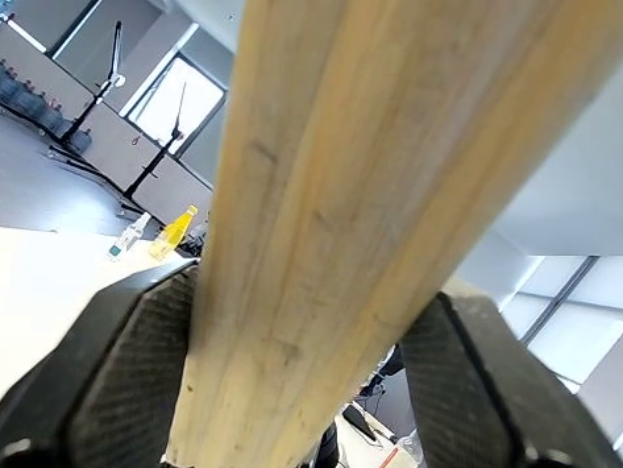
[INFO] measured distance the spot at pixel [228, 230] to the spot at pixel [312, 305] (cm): 2.0
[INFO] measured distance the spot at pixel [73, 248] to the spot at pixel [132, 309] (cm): 93.5
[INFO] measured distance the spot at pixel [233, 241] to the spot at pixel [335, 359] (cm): 3.1
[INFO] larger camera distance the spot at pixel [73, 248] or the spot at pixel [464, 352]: spot at pixel [73, 248]
